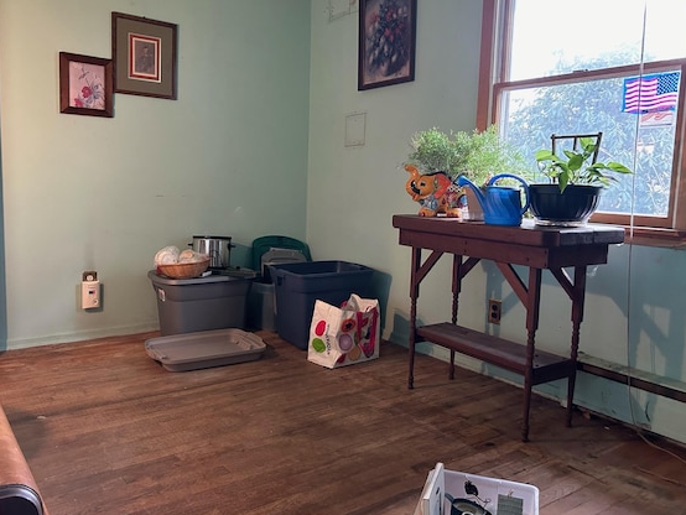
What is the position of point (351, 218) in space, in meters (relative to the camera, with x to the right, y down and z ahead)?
(0.05, -0.26, 3.73)

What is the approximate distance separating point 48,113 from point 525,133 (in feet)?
8.19

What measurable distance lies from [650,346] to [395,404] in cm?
104

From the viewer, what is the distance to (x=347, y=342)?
117 inches

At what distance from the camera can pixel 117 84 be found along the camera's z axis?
3226 millimetres

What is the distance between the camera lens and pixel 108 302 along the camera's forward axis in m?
3.35

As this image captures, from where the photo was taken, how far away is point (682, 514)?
1.76 metres

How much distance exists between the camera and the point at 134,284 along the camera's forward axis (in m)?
3.44

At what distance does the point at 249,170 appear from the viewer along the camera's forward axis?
12.5 ft

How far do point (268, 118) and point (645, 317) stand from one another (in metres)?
2.58

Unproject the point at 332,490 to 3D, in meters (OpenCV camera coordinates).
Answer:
(-0.03, 0.73, 1.80)

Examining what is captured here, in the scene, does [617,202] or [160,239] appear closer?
[617,202]

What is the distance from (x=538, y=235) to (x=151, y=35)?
255 centimetres

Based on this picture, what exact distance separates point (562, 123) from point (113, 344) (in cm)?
261

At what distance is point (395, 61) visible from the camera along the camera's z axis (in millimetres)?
3300

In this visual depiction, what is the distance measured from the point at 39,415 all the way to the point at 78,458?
445 millimetres

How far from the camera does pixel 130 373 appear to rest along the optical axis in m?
2.76

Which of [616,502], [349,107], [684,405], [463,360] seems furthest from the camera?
[349,107]

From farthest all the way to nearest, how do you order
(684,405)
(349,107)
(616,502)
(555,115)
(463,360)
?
(349,107) > (463,360) > (555,115) > (684,405) > (616,502)

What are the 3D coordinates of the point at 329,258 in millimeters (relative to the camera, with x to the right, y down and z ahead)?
(-91, 4, 3949)

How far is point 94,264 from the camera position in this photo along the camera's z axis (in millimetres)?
3285

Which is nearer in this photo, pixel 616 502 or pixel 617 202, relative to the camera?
pixel 616 502

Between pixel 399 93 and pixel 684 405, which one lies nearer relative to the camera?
pixel 684 405
